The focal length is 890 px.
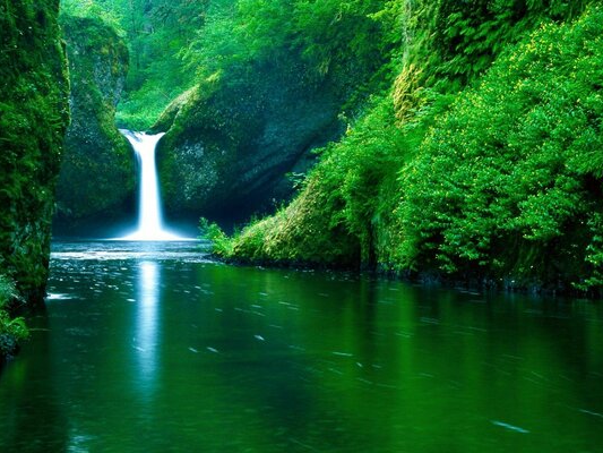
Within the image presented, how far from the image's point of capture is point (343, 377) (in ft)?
25.5

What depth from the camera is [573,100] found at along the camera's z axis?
1357 cm

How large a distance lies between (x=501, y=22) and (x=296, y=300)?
25.4ft

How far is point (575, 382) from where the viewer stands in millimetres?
7501

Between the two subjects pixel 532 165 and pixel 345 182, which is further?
pixel 345 182

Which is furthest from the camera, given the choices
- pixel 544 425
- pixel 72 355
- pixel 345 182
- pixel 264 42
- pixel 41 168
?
pixel 264 42

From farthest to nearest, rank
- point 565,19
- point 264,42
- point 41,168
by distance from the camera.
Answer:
point 264,42, point 565,19, point 41,168

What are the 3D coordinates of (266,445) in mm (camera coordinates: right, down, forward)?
(-218, 1362, 5566)

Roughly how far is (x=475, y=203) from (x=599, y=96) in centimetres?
304

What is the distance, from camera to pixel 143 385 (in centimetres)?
743

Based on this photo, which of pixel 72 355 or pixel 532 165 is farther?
pixel 532 165

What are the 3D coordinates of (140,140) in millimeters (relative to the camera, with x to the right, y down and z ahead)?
(-7068, -3758, 39371)

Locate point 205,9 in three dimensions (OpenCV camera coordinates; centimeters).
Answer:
(-554, -1249, 5159)

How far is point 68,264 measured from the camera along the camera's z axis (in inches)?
859

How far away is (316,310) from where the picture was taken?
12.6m

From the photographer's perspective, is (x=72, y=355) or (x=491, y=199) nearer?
(x=72, y=355)

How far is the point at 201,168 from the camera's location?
38.4 m

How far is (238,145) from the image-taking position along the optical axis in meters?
37.8

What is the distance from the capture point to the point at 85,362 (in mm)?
8452

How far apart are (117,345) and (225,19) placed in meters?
31.6

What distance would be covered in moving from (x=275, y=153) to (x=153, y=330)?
1079 inches

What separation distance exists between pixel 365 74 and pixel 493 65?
54.8ft

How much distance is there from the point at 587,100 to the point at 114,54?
1195 inches
